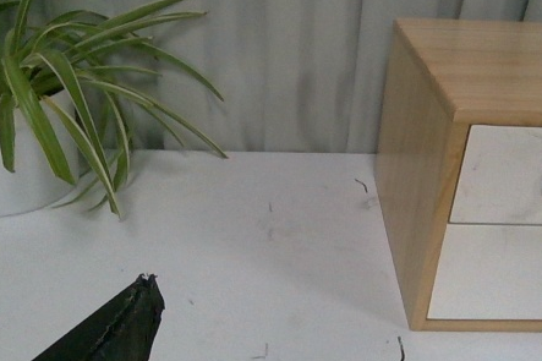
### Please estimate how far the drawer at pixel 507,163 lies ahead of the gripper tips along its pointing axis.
~22.1 centimeters

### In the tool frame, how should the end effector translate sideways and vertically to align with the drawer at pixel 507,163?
13.2 centimeters to the right, 9.0 centimeters down

